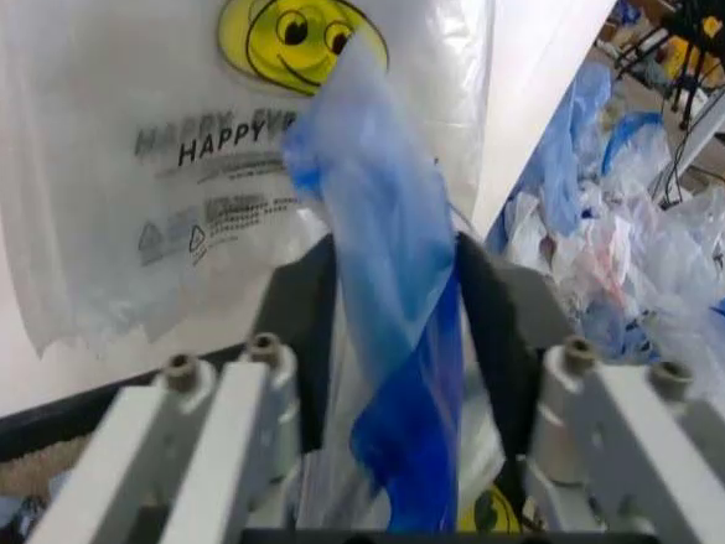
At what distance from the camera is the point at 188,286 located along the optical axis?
0.351 metres

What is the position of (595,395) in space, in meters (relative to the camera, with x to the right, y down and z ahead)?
(0.046, 0.018, 0.079)

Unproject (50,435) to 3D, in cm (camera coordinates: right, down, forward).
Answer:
(-32.8, 12.9, 42.2)

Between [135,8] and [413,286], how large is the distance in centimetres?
19.0

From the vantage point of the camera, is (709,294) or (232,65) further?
(709,294)

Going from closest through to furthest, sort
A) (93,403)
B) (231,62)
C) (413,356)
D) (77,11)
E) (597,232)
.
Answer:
(413,356) → (77,11) → (231,62) → (93,403) → (597,232)

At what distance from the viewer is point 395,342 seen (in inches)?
5.05

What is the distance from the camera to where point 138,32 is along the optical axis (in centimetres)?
21.9

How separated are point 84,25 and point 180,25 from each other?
5.4cm

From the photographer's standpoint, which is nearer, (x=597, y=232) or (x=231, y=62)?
(x=231, y=62)

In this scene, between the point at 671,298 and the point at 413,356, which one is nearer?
the point at 413,356

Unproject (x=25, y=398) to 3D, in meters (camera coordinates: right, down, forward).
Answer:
(-0.326, 0.092, 0.388)

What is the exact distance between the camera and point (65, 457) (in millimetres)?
427

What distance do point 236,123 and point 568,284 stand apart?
2.487 feet

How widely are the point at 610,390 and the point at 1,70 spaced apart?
0.259 meters

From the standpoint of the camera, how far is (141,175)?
271 mm

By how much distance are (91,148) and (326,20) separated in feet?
0.556

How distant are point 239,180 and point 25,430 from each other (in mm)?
300

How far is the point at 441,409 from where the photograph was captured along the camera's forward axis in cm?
13.2

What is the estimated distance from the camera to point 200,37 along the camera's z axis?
254 millimetres

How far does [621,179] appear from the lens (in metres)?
0.901

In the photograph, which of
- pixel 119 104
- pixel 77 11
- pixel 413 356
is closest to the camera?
pixel 413 356

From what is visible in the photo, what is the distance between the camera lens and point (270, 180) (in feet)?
1.191
